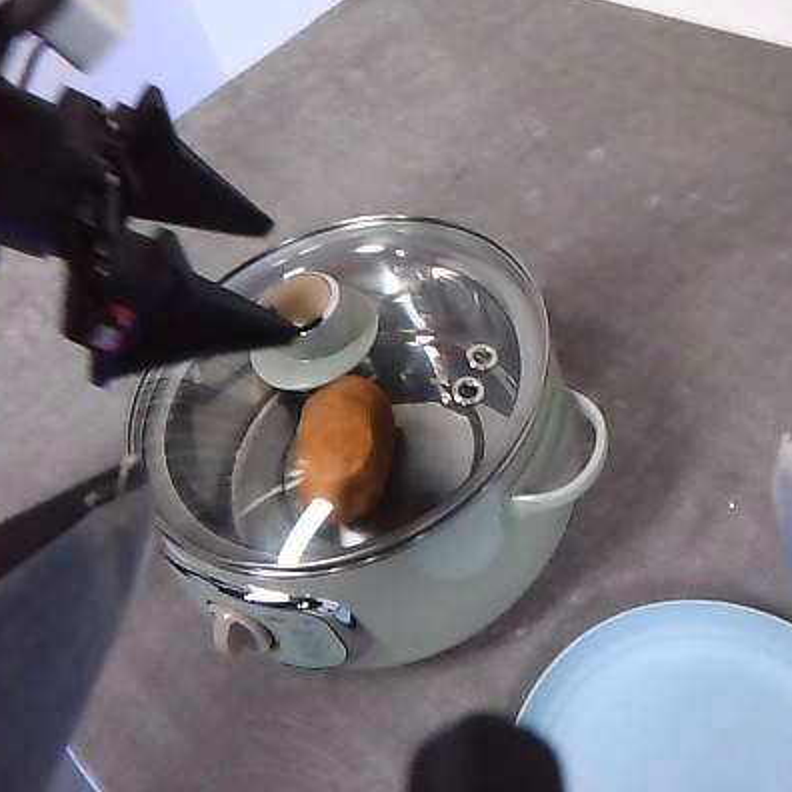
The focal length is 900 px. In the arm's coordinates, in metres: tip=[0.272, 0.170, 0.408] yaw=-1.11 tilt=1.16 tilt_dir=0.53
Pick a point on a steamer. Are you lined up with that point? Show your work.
Steamer: pixel (457, 583)
Where the gripper would land if it went straight down: below the picture
Error right in the picture ≈ -0.051 m
Error up in the picture ≈ 0.148 m
Picture right, in the arm's axes = (cos(yaw), sin(yaw)) = (cos(-1.11), sin(-1.11)) = (0.445, -0.896)
Picture up, in the arm's axes = (-sin(yaw), cos(yaw)) = (0.896, 0.445)
Move = error right × picture right + error up × picture up = -0.051 × (0.445, -0.896) + 0.148 × (0.896, 0.445) = (0.110, 0.112) m
New position = tip + move = (0.272, 0.170) + (0.110, 0.112) = (0.382, 0.282) m
Distance to move = √(0.110² + 0.112²) = 0.157 m
Lined up (within 0.02 m)? 0.157 ≥ 0.02, so no
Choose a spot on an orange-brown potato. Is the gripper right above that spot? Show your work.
Orange-brown potato: pixel (347, 445)
Where the gripper would land if it went straight down: below the picture
Error right in the picture ≈ -0.110 m
Error up in the picture ≈ 0.224 m
Picture right, in the arm's axes = (cos(yaw), sin(yaw)) = (cos(-1.11), sin(-1.11)) = (0.445, -0.896)
Picture up, in the arm's axes = (-sin(yaw), cos(yaw)) = (0.896, 0.445)
Move = error right × picture right + error up × picture up = -0.110 × (0.445, -0.896) + 0.224 × (0.896, 0.445) = (0.152, 0.198) m
New position = tip + move = (0.272, 0.170) + (0.152, 0.198) = (0.424, 0.368) m
Distance to move = √(0.152² + 0.198²) = 0.250 m
Lined up (within 0.02 m)? 0.250 ≥ 0.02, so no
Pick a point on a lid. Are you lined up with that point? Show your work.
Lid: pixel (435, 301)
Where the gripper would land if it went straight down: below the picture
Error right in the picture ≈ -0.063 m
Error up in the picture ≈ 0.327 m
Picture right, in the arm's axes = (cos(yaw), sin(yaw)) = (cos(-1.11), sin(-1.11)) = (0.445, -0.896)
Picture up, in the arm's axes = (-sin(yaw), cos(yaw)) = (0.896, 0.445)
Move = error right × picture right + error up × picture up = -0.063 × (0.445, -0.896) + 0.327 × (0.896, 0.445) = (0.265, 0.202) m
New position = tip + move = (0.272, 0.170) + (0.265, 0.202) = (0.537, 0.372) m
Distance to move = √(0.265² + 0.202²) = 0.333 m
Lined up (within 0.02 m)? 0.333 ≥ 0.02, so no
